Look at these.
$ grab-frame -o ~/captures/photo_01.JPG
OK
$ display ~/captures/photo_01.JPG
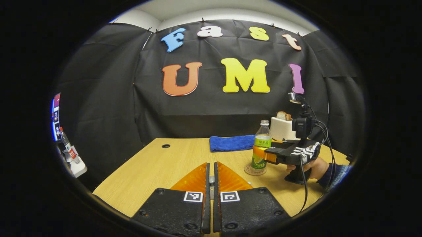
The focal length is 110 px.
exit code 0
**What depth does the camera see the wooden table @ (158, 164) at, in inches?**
14.7

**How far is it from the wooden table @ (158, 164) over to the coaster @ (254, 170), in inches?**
15.3

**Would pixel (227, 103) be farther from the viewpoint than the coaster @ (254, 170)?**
yes

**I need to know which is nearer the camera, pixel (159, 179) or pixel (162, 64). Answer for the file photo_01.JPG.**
pixel (159, 179)

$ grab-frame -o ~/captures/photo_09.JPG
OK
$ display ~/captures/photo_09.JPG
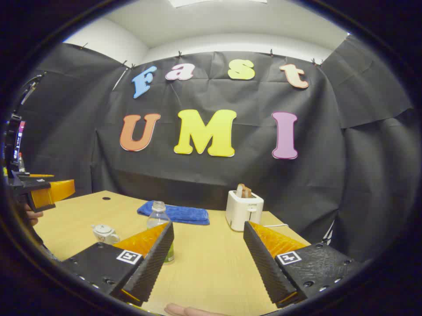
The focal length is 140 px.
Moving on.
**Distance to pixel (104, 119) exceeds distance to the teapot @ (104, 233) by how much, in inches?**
30.5

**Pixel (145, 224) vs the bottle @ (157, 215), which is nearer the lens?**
bottle @ (157, 215)

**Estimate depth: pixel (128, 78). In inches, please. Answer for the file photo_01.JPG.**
23.6

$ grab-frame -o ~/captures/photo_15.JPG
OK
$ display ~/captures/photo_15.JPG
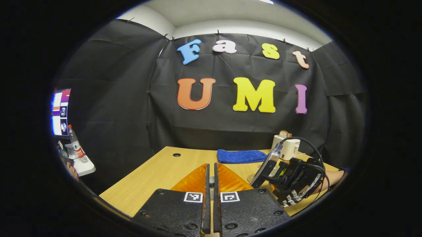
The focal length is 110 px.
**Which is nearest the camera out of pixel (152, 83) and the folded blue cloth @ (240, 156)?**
folded blue cloth @ (240, 156)

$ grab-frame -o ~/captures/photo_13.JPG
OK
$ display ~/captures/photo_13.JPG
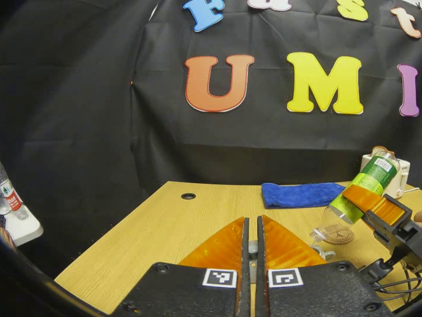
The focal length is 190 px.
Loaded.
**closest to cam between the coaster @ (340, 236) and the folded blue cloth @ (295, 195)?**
coaster

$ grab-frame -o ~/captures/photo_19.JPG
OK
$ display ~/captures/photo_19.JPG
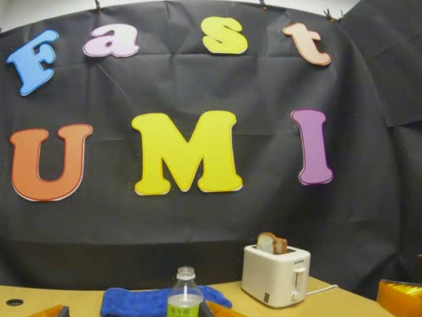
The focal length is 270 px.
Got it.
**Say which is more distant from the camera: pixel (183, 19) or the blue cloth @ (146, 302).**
pixel (183, 19)

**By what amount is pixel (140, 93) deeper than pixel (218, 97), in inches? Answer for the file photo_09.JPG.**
5.6

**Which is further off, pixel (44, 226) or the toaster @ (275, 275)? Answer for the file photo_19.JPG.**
pixel (44, 226)

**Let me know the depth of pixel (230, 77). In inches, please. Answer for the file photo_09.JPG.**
33.8

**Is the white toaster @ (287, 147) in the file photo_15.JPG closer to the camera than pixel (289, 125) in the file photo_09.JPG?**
yes

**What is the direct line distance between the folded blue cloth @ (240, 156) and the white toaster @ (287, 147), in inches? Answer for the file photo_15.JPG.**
12.3

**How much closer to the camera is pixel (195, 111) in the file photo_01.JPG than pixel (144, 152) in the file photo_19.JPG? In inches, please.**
4.4

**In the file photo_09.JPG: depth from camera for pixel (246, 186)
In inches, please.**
29.4

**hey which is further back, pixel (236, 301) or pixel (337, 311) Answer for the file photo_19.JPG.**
pixel (236, 301)

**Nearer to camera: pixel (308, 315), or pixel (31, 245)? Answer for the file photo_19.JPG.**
pixel (308, 315)

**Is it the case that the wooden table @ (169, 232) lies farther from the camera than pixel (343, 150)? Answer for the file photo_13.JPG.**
no

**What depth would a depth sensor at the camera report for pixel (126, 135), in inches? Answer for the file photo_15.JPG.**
23.3

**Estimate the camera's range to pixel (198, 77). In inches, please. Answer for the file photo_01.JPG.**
26.8

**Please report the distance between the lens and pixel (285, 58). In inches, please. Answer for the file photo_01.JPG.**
22.1

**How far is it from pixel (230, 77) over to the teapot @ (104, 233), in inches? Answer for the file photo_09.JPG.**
46.2

